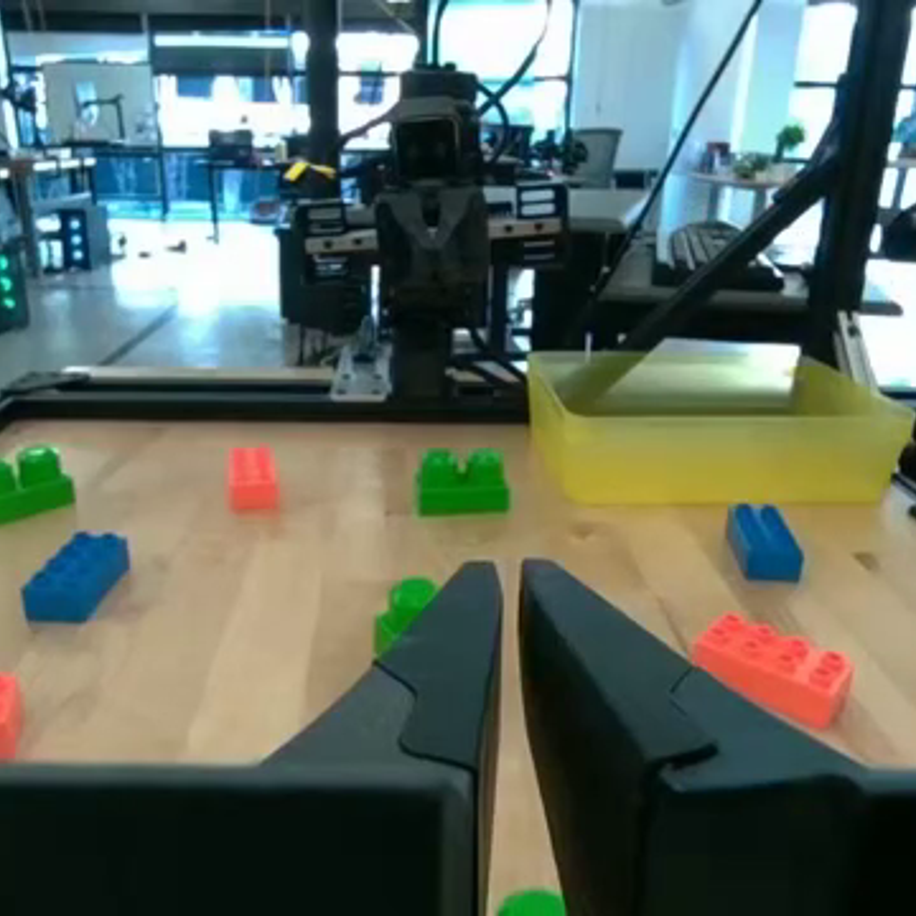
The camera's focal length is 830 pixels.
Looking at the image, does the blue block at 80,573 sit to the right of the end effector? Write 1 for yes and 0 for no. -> 0
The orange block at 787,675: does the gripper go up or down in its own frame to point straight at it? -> down
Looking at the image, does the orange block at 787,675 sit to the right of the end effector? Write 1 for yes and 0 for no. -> 1
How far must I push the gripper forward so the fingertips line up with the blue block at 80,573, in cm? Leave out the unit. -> 29.7
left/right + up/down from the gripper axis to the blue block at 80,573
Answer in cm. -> 19.9 to the left; 15.0 down
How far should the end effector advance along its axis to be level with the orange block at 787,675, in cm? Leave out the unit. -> 21.8
